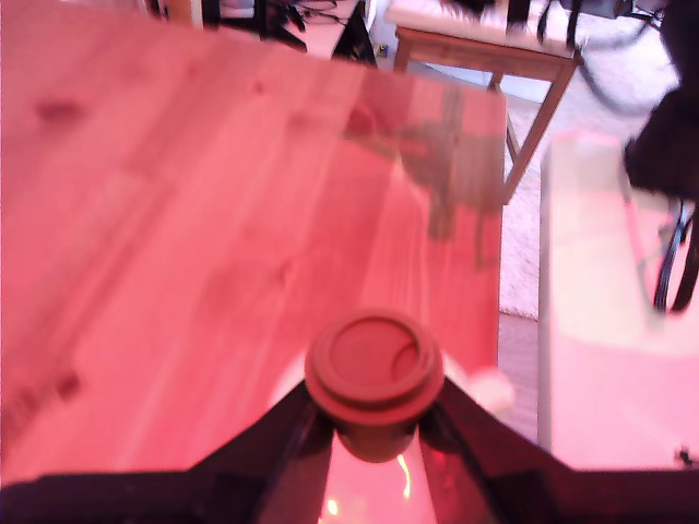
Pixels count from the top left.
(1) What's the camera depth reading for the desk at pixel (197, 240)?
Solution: 12.4 inches or so.
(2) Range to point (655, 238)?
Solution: 13.9 inches, roughly.
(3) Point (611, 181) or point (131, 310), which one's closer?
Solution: Going with point (131, 310).
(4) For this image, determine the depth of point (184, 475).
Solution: It's about 2.3 inches away.
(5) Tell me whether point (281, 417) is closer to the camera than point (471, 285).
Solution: yes
